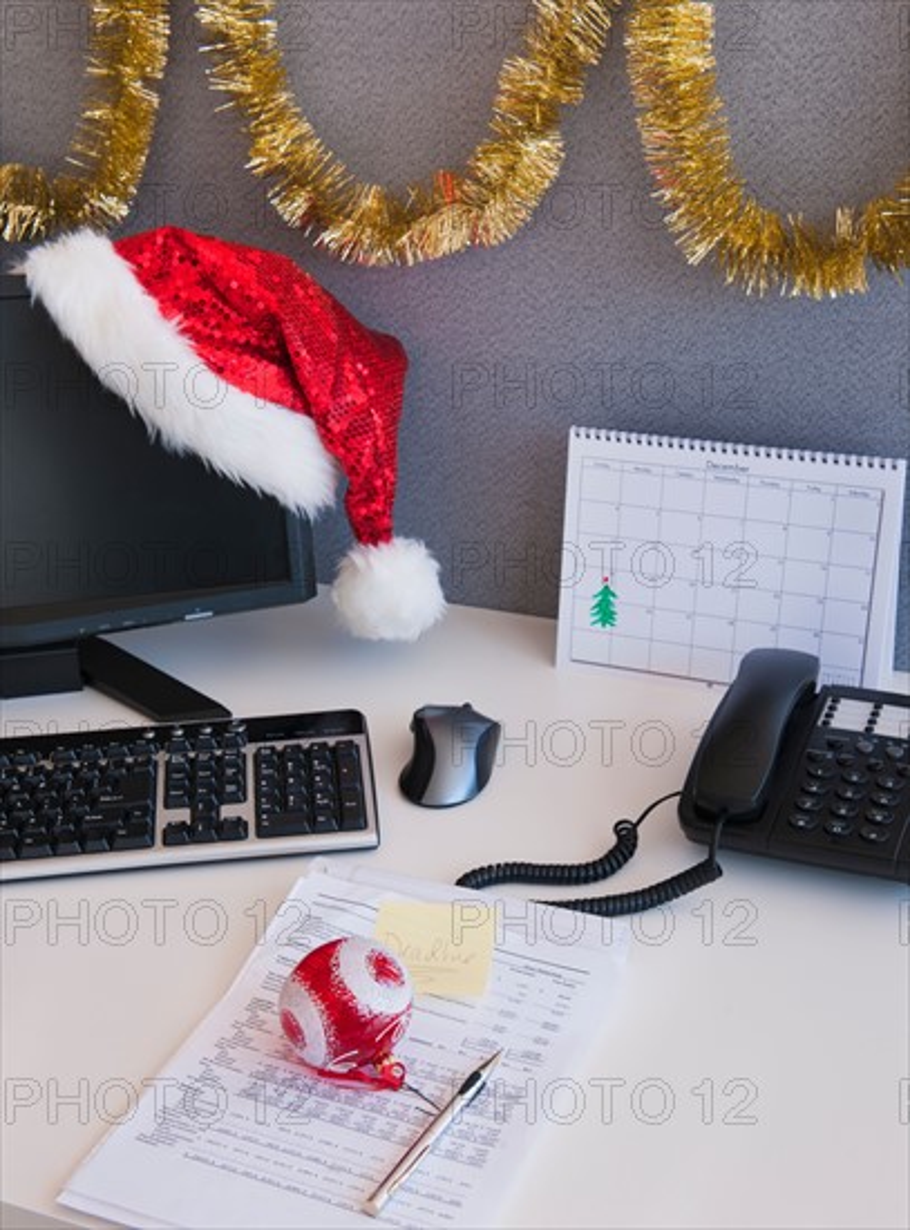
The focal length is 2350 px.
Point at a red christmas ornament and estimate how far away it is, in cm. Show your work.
Position in the image: (347, 1011)
Edge pixels: (329, 942), (367, 1083)
Size in the image = sqrt((367 - 329)**2 + (1083 - 942)**2) = 146 px
True size ~ 8.9 cm
Depth = focal length * true size / size in the image = 2350 * 8.9 / 146 = 143.3 cm
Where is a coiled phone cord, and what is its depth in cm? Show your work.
Position in the image: (604, 871)
Edge pixels: (457, 884), (718, 866)
Size in the image = sqrt((718 - 457)**2 + (884 - 866)**2) = 262 px
True size ~ 18.0 cm
Depth = focal length * true size / size in the image = 2350 * 18.0 / 262 = 161.5 cm
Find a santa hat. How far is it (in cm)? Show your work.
Position in the image: (251, 390)
Edge pixels: (77, 233), (443, 600)
Size in the image = sqrt((443 - 77)**2 + (600 - 233)**2) = 518 px
True size ~ 39.9 cm
Depth = focal length * true size / size in the image = 2350 * 39.9 / 518 = 181.0 cm
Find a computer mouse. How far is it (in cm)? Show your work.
Position in the image: (450, 754)
Edge pixels: (423, 806), (472, 710)
Size in the image = sqrt((472 - 423)**2 + (806 - 710)**2) = 108 px
True size ~ 8.0 cm
Depth = focal length * true size / size in the image = 2350 * 8.0 / 108 = 174.1 cm
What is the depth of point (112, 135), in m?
1.989
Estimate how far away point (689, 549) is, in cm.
189.5
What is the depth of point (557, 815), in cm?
171.5
